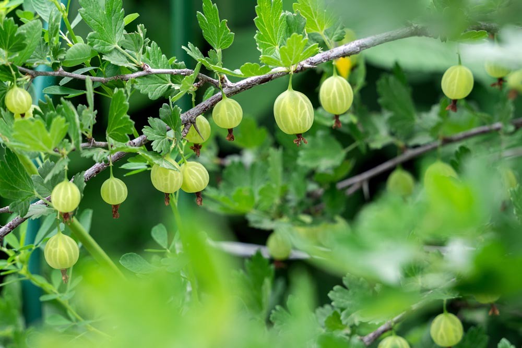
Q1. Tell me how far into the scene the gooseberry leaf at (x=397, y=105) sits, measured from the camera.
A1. Approximately 16.6 inches.

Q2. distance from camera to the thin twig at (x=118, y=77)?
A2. Approximately 11.0 inches.

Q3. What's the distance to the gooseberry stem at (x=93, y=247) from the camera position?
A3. Approximately 12.8 inches.

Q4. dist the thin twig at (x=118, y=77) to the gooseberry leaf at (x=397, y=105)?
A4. Approximately 7.4 inches.

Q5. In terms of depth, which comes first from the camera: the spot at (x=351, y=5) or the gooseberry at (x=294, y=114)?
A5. The spot at (x=351, y=5).

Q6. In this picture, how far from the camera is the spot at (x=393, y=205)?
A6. Approximately 7.6 inches.

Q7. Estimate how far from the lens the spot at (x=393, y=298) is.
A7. Approximately 7.2 inches.

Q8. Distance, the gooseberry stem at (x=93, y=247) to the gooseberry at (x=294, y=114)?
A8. Approximately 4.1 inches.

